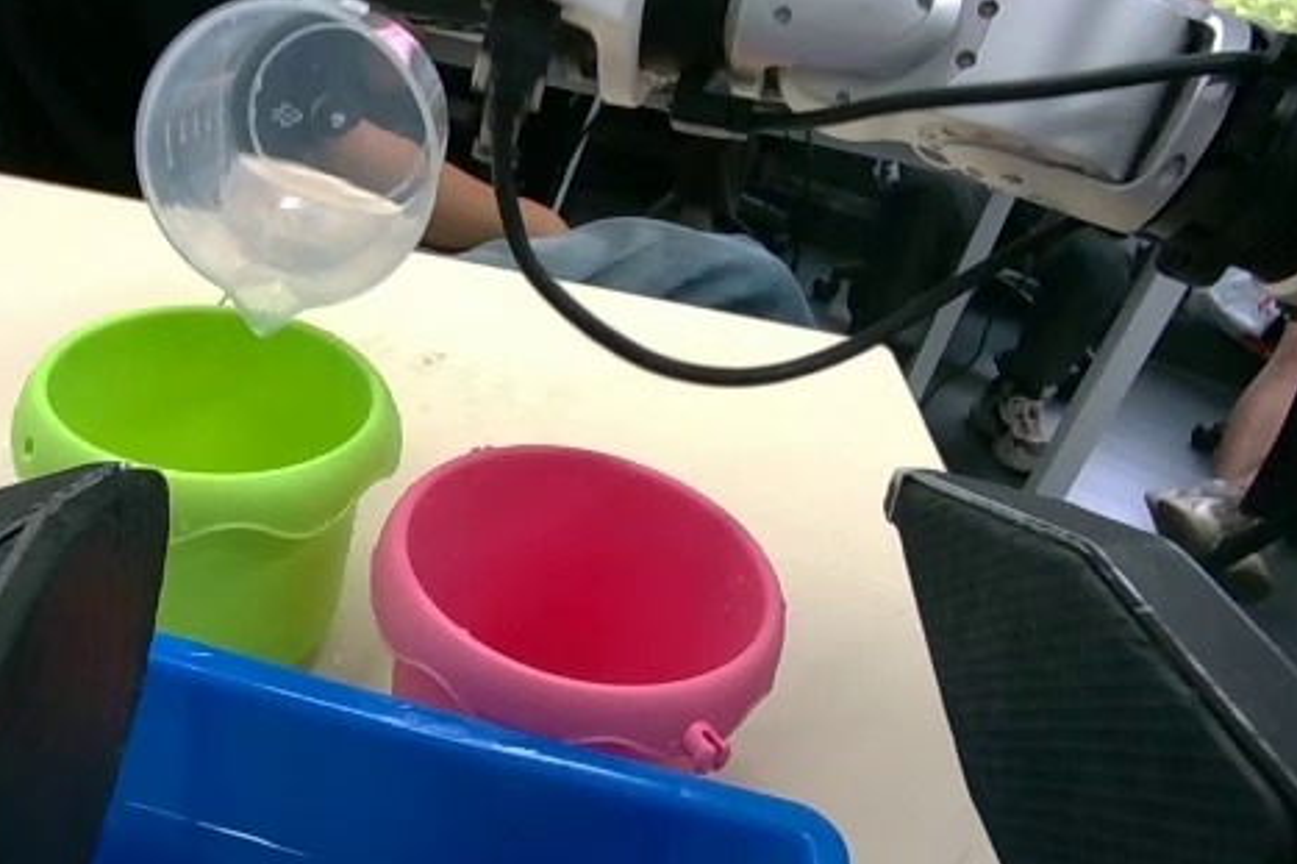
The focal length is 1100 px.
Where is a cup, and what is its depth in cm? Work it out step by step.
Location: (270, 537)
Edges: (23, 389), (351, 526)
Span in the image = √((351 - 23)² + (526 - 389)²) = 355 px
Real span ≈ 10.5 cm
Depth = focal length · real span / span in the image = 1100 · 10.5 / 355 = 32.5 cm
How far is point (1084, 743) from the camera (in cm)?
6.9
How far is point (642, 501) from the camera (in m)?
0.340
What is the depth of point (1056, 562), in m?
0.074
